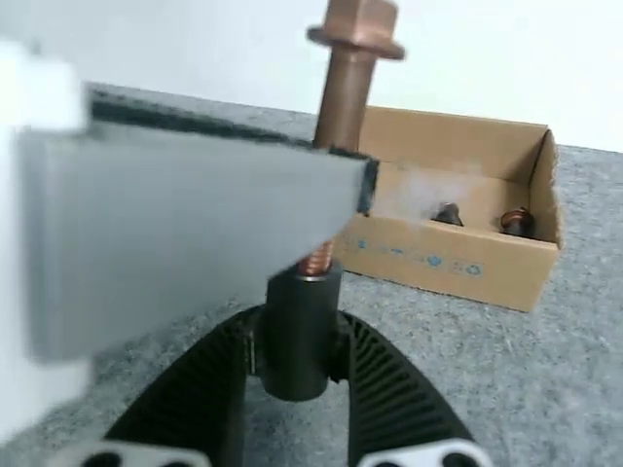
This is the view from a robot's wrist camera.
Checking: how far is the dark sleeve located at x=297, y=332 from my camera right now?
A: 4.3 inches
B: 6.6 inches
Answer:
A
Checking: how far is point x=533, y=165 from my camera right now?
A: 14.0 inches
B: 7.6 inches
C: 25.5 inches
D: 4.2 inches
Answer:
A
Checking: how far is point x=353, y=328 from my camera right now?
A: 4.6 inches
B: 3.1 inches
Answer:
A
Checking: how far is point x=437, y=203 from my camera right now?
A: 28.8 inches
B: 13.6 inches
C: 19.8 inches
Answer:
B
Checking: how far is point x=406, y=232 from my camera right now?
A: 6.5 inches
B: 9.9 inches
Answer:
B
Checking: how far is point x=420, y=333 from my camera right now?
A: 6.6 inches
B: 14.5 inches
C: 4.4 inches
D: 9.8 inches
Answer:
D
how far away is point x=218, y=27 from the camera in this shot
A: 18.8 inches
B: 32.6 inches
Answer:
A
